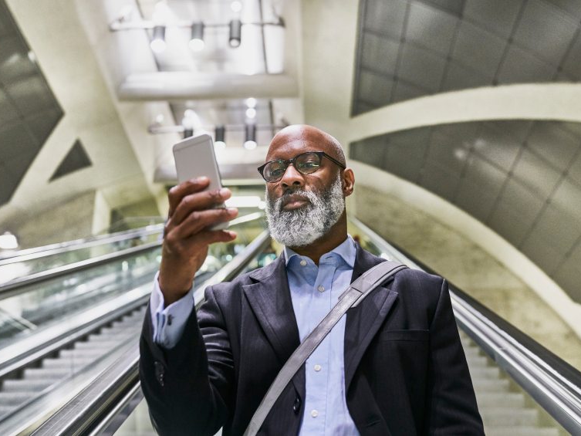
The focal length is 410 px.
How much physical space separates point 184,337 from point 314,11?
908cm

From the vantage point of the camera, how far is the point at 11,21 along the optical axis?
27.3 ft

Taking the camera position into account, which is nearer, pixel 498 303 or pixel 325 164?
pixel 325 164

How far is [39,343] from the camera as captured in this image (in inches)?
155

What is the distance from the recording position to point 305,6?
8795mm

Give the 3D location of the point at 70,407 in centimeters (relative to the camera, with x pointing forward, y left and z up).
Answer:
(148, 79, -68)

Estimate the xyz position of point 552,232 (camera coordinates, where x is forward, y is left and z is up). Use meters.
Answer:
(8.14, -5.18, -0.29)

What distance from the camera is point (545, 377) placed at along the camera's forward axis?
204cm

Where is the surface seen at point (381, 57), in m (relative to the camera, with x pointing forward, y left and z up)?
(9.13, -2.01, 3.55)

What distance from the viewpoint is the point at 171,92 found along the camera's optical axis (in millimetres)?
11157

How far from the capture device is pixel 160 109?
14.6 meters

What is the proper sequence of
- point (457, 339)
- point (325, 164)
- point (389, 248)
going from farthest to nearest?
1. point (389, 248)
2. point (325, 164)
3. point (457, 339)

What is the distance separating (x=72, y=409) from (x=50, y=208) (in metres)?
12.3

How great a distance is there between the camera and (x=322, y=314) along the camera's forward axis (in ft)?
4.72

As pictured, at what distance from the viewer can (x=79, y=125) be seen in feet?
37.7

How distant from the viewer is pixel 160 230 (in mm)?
8387

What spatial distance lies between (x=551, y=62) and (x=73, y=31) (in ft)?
31.4

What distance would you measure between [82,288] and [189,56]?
32.5 ft

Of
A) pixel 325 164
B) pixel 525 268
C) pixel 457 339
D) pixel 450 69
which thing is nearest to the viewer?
pixel 457 339

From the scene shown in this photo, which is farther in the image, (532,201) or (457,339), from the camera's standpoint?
(532,201)

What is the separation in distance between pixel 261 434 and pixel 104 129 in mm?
12667

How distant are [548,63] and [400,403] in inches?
274
